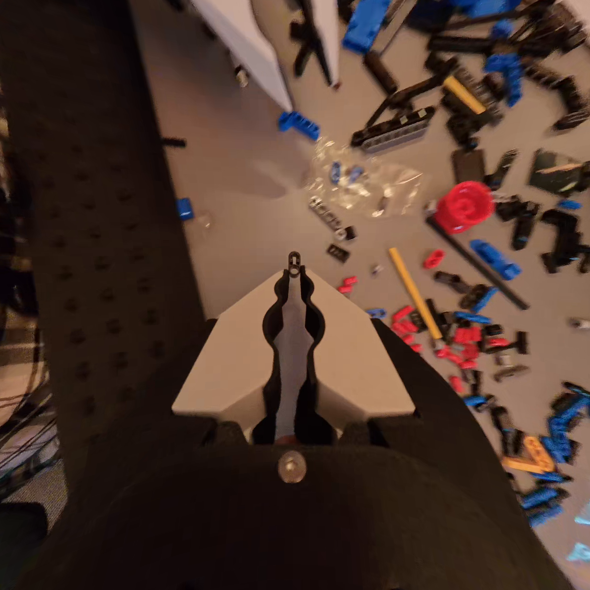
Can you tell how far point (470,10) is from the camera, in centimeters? 21.0 cm
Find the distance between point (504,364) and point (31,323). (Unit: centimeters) 32.7 cm
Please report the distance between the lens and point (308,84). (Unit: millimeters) 203 mm
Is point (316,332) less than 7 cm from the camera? no
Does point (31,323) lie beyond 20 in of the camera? no
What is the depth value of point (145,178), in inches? 6.8 in
